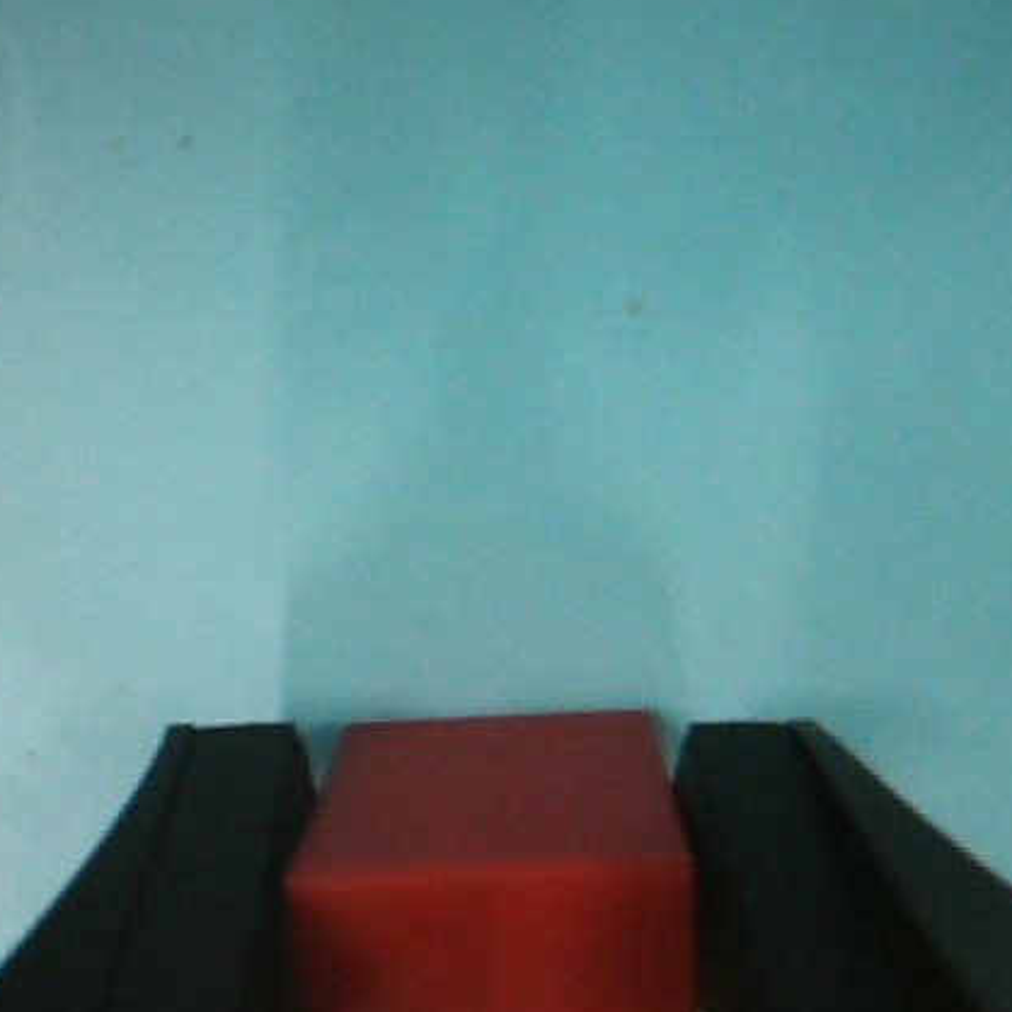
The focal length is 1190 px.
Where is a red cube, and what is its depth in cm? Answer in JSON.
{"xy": [490, 880], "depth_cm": 10.0}
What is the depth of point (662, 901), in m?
0.10
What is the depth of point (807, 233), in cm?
13.7
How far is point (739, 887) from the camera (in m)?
0.10
